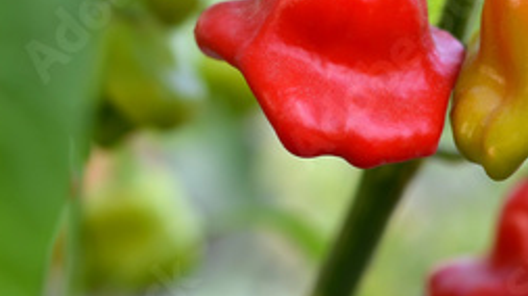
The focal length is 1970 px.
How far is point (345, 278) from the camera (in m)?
0.477
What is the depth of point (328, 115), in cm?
37.0
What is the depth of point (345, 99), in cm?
37.6
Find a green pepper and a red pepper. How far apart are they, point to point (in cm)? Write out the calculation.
Green pepper: at (134, 226), depth ~ 63.9 cm
Red pepper: at (341, 53), depth ~ 38.3 cm
Offset across the image ~ 9.8 cm
Depth offset = 63.9 - 38.3 = 25.6 cm
Straight-line distance = sqrt(offset across the image**2 + depth offset**2) = sqrt(9.8**2 + 25.6**2) = 27.4 cm
